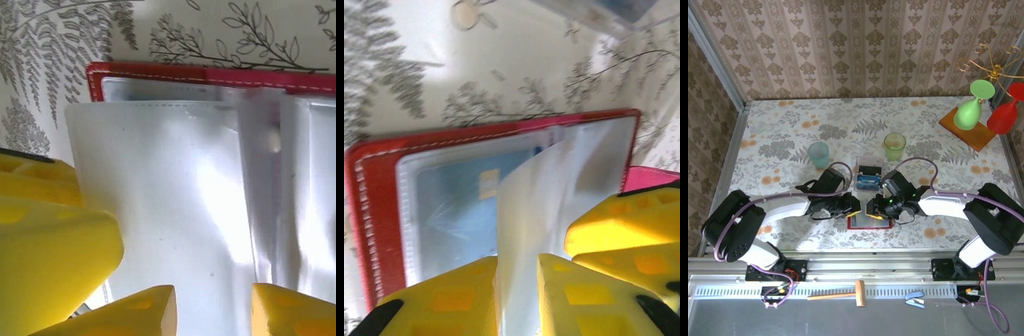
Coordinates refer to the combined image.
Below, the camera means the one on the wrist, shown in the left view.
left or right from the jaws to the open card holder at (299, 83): right
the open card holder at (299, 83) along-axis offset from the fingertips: 1.3 cm
